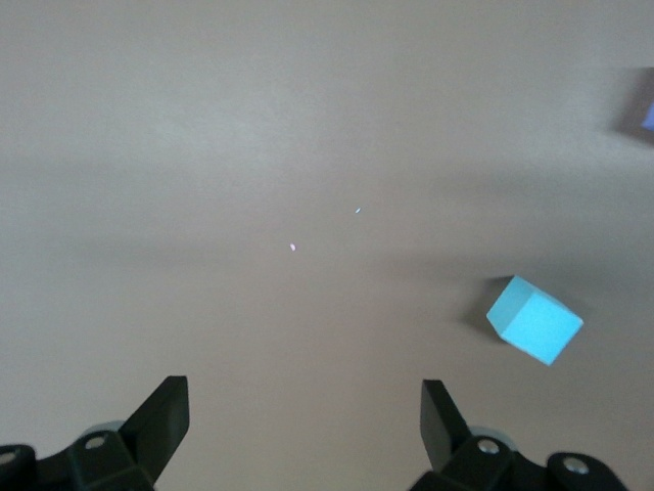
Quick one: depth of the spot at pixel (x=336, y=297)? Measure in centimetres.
48.7 centimetres

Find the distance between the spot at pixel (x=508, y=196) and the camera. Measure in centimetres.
43.7 centimetres

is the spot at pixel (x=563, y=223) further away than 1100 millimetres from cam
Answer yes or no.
no

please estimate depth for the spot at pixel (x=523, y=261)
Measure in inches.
17.8 inches

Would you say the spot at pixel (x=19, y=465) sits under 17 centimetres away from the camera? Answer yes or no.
yes

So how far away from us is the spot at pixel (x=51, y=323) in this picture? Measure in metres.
0.543 metres

